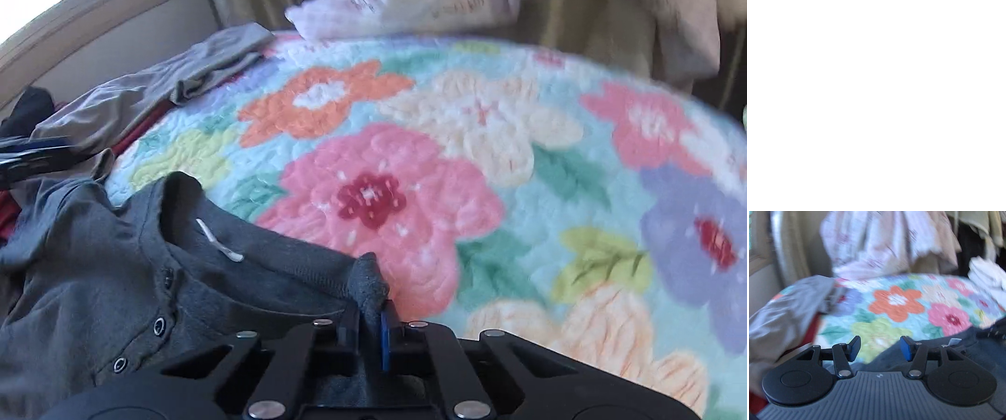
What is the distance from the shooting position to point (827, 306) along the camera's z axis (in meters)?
0.327

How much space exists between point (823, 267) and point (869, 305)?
88.8cm

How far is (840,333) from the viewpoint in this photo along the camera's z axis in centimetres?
27.0

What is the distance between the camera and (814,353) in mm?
78

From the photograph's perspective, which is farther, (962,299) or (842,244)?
(842,244)

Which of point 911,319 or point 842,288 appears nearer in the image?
point 911,319

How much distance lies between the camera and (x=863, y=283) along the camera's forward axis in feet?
1.552

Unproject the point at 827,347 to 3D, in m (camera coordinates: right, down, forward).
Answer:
(-0.112, 0.080, 0.234)

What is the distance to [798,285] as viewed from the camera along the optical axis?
16.83 inches

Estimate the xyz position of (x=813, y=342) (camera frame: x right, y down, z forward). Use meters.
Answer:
(-0.152, 0.073, 0.241)

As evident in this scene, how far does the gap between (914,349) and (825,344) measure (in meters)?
0.210

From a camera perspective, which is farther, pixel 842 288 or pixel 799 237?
pixel 799 237

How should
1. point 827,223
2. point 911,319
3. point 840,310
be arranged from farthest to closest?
point 827,223 → point 840,310 → point 911,319

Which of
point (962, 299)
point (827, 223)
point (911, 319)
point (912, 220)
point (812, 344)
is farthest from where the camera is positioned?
point (827, 223)

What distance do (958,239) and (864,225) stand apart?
2.549ft

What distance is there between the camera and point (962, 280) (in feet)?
1.763

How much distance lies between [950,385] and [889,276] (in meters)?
0.519

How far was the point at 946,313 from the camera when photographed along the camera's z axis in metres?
0.313

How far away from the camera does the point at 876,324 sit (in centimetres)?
29.6

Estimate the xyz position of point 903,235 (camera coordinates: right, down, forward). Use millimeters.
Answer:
(121, -376, 507)

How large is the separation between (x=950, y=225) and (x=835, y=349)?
95.1cm

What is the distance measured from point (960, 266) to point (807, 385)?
1098 millimetres

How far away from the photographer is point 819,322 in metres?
0.292
